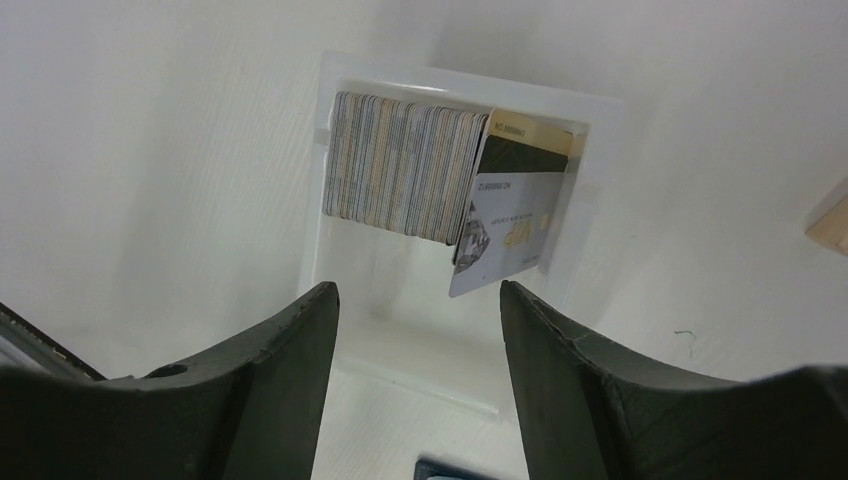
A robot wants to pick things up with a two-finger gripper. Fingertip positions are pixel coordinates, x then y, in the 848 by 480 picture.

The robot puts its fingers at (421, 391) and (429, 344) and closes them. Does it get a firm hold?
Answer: Yes

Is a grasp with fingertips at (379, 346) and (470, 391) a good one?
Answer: No

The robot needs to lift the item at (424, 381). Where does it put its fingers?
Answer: [[405, 406], [467, 334]]

